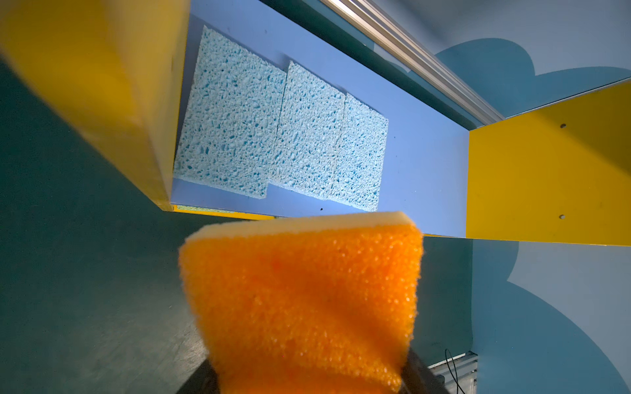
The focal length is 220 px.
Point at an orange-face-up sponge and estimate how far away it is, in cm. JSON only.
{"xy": [336, 271], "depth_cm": 6.0}
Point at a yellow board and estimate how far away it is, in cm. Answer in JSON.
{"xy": [550, 174], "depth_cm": 33.7}
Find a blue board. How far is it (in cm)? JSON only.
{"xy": [426, 159], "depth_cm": 37.2}
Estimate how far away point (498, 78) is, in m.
0.536
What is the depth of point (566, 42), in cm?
43.6
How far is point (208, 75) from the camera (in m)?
0.182
